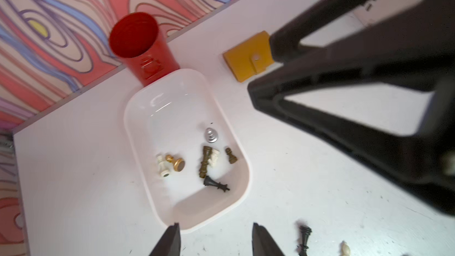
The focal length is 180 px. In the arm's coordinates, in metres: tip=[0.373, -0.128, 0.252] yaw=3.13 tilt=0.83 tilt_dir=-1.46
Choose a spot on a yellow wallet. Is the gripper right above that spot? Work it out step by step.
Yellow wallet: at (246, 58)
Going straight down, the gripper lands at: (233, 213)
Offset right in the picture ≈ 0.041 m
Offset up in the picture ≈ 0.280 m
Picture right, in the arm's axes = (cos(yaw), sin(yaw)) = (cos(3.13), sin(3.13)) = (-1.000, 0.012)
Picture up, in the arm's axes = (-sin(yaw), cos(yaw)) = (-0.012, -1.000)
Move = offset right * picture right + offset up * picture up = 0.041 * (-1.000, 0.012) + 0.280 * (-0.012, -1.000) = (-0.044, -0.280) m
Goal = tip + move = (0.373, -0.128) + (-0.044, -0.280) = (0.329, -0.408) m
Distance to move = sqrt((-0.044)^2 + (-0.280)^2) = 0.283 m
Lined up (within 0.02 m)? 0.283 >= 0.02, so no
